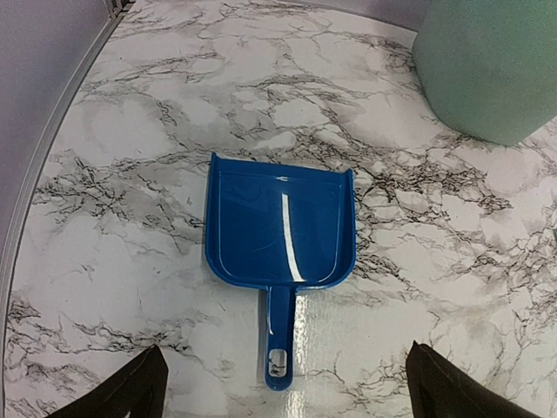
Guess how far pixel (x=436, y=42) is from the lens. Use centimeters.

28.4 centimeters

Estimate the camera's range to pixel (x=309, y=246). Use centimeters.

23.6 centimeters

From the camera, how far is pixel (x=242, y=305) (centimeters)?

22.0 centimeters

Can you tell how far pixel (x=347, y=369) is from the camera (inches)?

8.3 inches

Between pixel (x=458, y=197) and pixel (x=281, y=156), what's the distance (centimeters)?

20.0 centimeters

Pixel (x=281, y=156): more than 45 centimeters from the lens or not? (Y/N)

N

